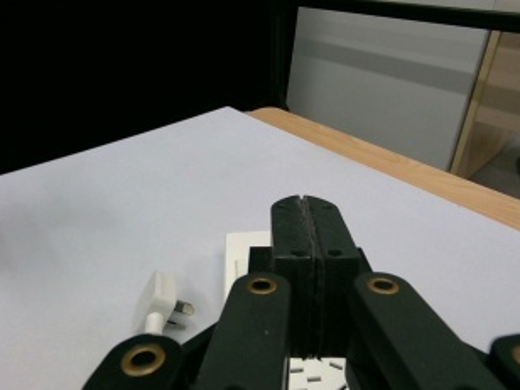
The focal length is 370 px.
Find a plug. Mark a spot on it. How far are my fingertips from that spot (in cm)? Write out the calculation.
Where the fingertips would meet: pixel (298, 223), depth ≈ 11.2 cm
Plug: pixel (159, 304), depth ≈ 23.8 cm
Forward = object depth − fingertip depth = 23.8 − 11.2 = 12.6 cm
Right of the fingertips ≈ -8.0 cm
Down from the fingertips ≈ 6.0 cm
Total distance = √(forward² + right² + down²) = √(12.6² + (-8.0)² + 6.0²) = 16.1 cm
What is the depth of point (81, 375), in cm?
23.3
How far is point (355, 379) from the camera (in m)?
0.071
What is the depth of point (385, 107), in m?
1.505
